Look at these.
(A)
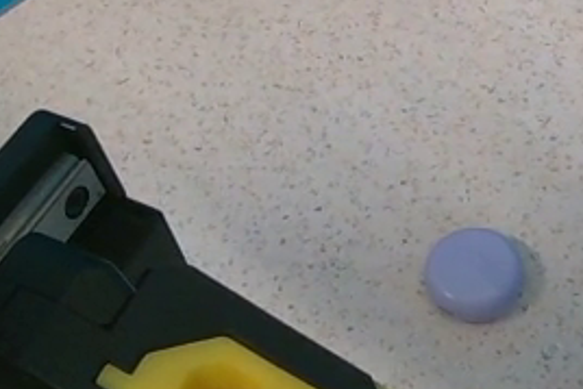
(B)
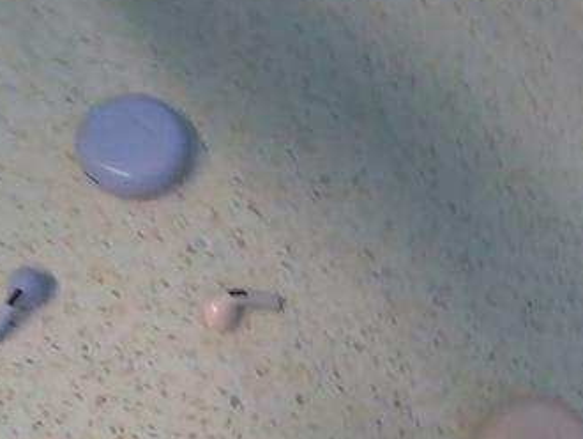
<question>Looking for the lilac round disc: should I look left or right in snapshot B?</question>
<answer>left</answer>
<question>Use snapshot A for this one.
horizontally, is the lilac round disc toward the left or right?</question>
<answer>right</answer>
